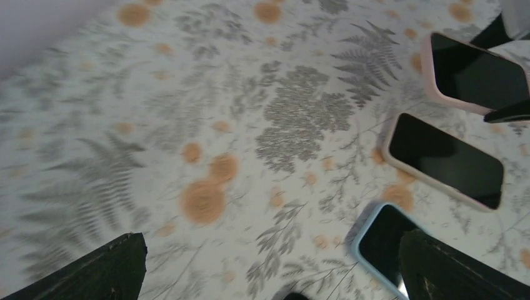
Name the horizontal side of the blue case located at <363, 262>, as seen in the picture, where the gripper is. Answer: left
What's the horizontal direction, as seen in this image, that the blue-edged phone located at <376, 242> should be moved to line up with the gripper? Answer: left
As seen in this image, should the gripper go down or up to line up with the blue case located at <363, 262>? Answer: down
